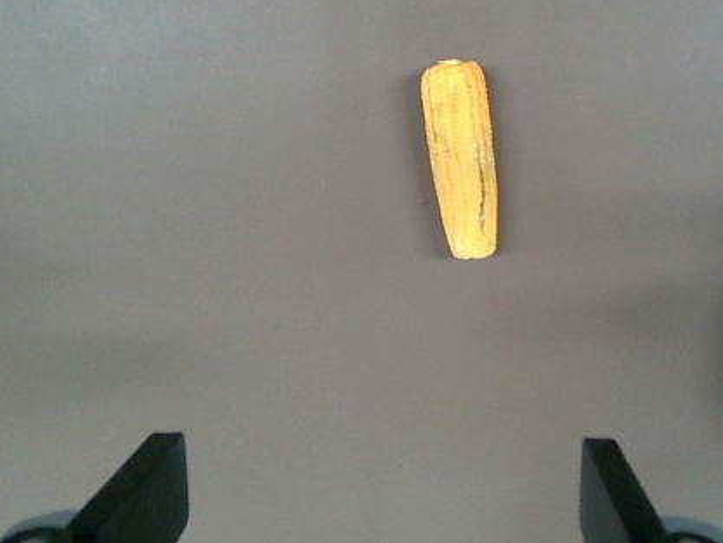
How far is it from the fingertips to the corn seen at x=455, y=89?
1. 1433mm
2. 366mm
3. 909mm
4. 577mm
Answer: 2
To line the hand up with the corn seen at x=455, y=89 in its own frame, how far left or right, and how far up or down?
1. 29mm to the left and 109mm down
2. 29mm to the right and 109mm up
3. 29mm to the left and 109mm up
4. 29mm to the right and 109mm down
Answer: 2
